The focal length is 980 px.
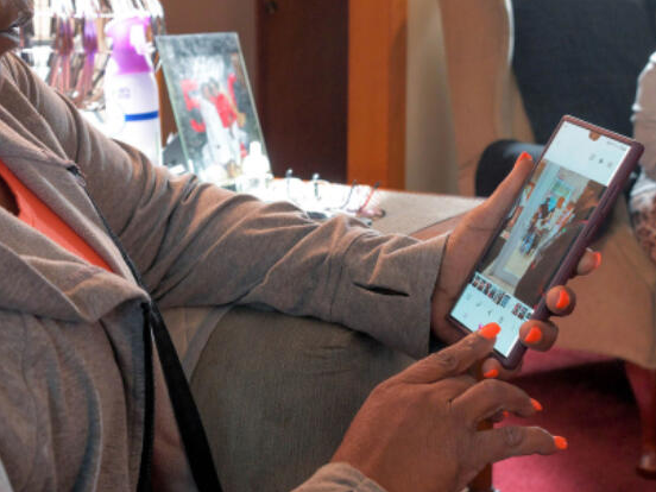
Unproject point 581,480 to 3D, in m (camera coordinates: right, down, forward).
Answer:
(0.51, 0.47, 2.03)

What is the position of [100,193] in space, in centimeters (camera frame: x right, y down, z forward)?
(-22, -5, 96)

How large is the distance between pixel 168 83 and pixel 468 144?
1194mm

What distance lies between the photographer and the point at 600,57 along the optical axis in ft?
8.21

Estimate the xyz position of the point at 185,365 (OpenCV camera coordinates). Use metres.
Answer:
(-0.13, 0.11, 0.94)

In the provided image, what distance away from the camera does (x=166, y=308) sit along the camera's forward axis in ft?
3.22

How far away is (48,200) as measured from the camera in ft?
2.55

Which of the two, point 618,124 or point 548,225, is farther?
point 618,124

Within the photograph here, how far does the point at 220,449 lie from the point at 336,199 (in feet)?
1.73

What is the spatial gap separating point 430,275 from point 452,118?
1.85m

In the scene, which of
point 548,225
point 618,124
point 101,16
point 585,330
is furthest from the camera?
point 618,124

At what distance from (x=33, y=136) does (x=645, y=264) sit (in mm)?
1480

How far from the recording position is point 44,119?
898 millimetres

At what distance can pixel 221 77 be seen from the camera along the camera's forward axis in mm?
1441

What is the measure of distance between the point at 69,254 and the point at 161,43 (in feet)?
2.39

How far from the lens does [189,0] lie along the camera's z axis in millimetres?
2982

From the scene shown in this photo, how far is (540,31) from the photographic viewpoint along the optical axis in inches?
95.7

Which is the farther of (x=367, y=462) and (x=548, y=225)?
(x=548, y=225)

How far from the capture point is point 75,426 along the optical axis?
0.60 meters

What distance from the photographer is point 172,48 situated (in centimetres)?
136

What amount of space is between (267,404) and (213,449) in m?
0.06

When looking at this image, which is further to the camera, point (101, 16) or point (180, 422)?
point (101, 16)

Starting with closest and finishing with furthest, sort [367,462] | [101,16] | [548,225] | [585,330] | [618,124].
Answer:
[367,462]
[548,225]
[101,16]
[585,330]
[618,124]
